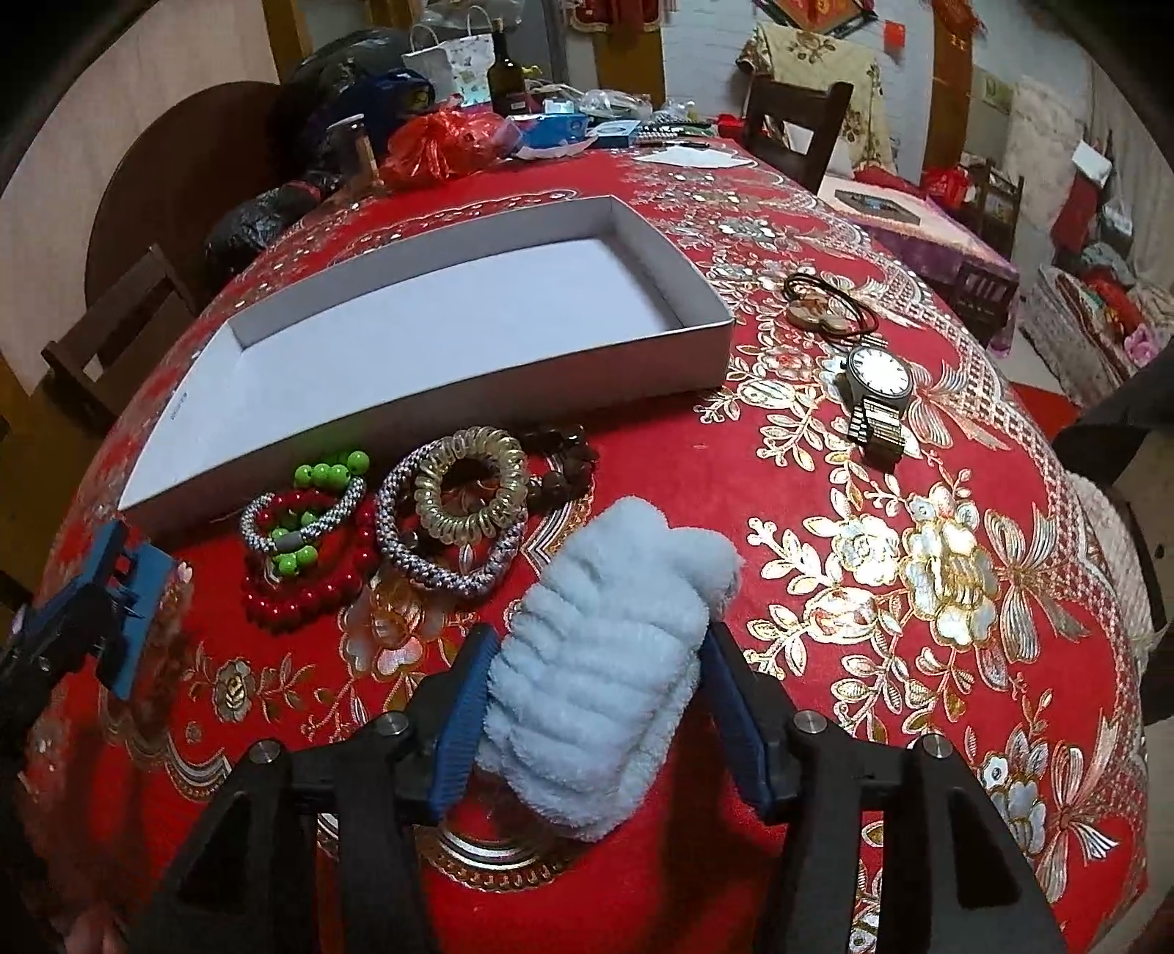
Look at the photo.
1. Distance from the fluffy pale blue scrunchie near (593, 677) to the wristwatch near (878, 376)? Tell me briefly.
7.2 inches or so.
2. Does the fluffy pale blue scrunchie surpass 0.8 inches in width? (Y/N)
Y
3. For the wristwatch and the fluffy pale blue scrunchie, whose distance to the camera is larger? Answer in a sentence.
That would be the wristwatch.
